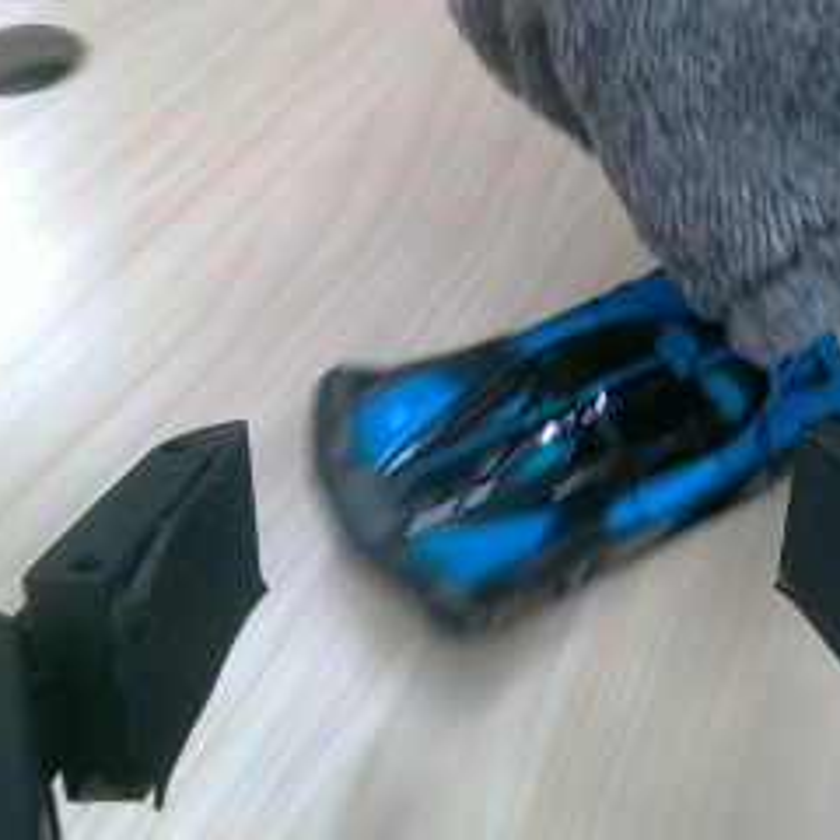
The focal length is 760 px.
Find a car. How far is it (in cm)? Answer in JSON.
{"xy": [523, 453], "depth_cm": 17.6}
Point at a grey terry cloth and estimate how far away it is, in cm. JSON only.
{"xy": [750, 106], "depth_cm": 14.7}
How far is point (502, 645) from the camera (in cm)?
18.1
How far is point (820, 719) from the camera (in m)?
0.175
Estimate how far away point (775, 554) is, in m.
0.197
